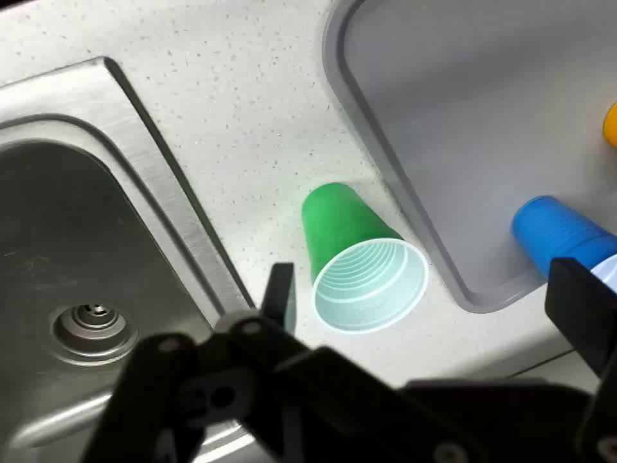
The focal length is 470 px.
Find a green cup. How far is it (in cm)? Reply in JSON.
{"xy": [370, 267], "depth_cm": 41.5}
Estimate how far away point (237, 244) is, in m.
0.439
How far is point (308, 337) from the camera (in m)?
0.529
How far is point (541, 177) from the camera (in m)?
0.492
